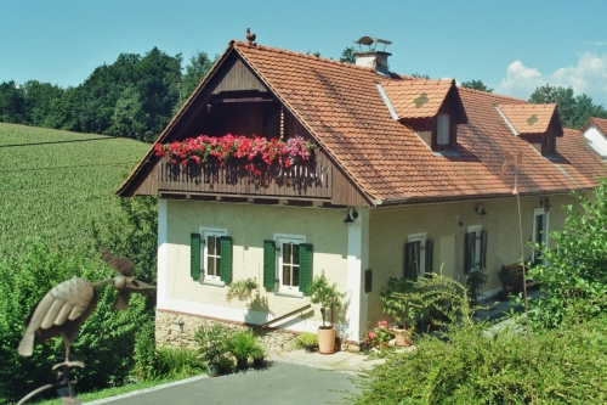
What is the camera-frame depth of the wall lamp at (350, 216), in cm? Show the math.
Edge pixels: (350, 206), (350, 223)
Actual span parallel to the image plane ≈ 33.3 cm
Span in the image = 223 − 206 = 17 px
Focal length ≈ 740 px
Depth = focal length × actual span ÷ span in the image = 740 × 33.3 ÷ 17 = 1449.5 cm
